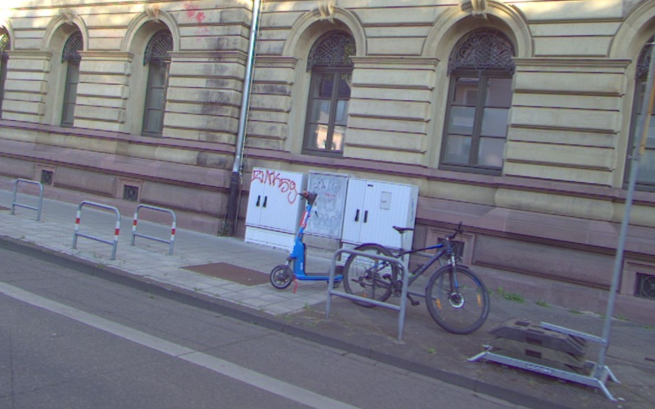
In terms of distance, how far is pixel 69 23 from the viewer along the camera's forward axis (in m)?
14.7

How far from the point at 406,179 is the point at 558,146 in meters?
2.53

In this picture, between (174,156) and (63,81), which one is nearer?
(174,156)

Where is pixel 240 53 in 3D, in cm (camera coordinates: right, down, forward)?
(-176, -295, 1187)

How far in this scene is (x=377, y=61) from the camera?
417 inches

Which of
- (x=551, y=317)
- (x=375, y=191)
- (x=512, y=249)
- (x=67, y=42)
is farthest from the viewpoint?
(x=67, y=42)

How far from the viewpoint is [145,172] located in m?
12.8

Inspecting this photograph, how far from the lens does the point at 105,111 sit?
13.8 meters

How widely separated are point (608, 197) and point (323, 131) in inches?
217

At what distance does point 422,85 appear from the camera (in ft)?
33.2

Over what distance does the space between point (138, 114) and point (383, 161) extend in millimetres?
6589

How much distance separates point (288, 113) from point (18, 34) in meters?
8.95

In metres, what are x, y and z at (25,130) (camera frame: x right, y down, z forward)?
(-7.89, -1.88, 15.43)

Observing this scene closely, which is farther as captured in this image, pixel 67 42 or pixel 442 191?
pixel 67 42

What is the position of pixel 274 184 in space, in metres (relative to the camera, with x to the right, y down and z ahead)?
(-0.98, -0.36, 10.95)

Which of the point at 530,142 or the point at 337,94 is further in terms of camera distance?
the point at 337,94

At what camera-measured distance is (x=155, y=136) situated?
1372 centimetres

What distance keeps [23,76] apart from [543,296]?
13958 millimetres

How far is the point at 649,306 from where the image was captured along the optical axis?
8127mm

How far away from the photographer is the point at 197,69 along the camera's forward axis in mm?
12384

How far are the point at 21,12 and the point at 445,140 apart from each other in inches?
485

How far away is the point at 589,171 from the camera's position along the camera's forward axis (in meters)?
8.75

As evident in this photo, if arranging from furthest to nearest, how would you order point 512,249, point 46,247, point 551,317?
point 512,249
point 46,247
point 551,317
